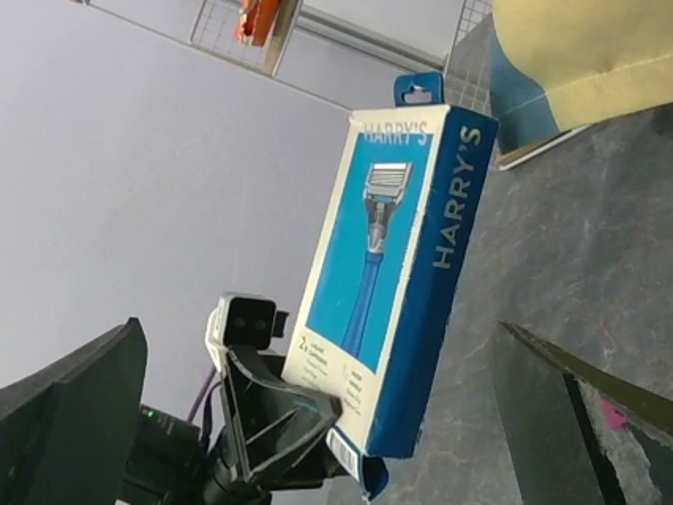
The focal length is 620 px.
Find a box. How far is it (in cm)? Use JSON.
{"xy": [376, 305], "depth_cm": 34.2}
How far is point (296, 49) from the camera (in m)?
0.937
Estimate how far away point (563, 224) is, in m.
0.466
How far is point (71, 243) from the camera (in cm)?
85.0
